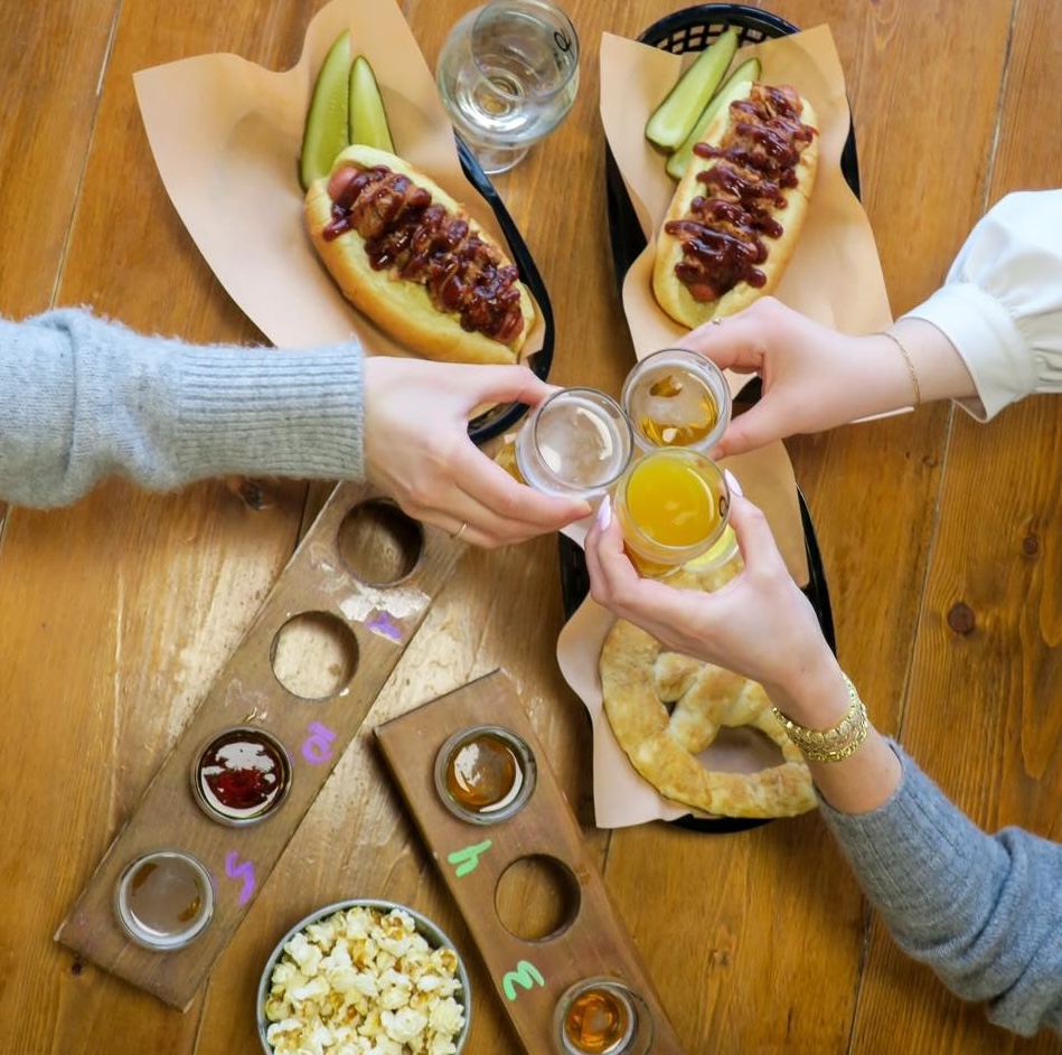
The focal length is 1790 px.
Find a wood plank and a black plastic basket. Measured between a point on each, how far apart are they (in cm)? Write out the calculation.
Wood plank: pixel (285, 704), depth ≈ 113.6 cm
Black plastic basket: pixel (531, 281), depth ≈ 119.9 cm
Gap in the image plane ≈ 31.8 cm
Depth gap = 119.9 - 113.6 = 6.3 cm
Straight-line distance = sqrt(gap in the image plane^2 + depth gap^2) = sqrt(31.8^2 + 6.3^2) = 32.4 cm
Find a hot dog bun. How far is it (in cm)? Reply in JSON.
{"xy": [738, 207], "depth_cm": 120.6}
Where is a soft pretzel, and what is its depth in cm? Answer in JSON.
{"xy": [694, 727], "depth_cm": 118.5}
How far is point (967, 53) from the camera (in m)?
1.29
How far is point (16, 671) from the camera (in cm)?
113.4
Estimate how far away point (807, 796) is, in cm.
118.2
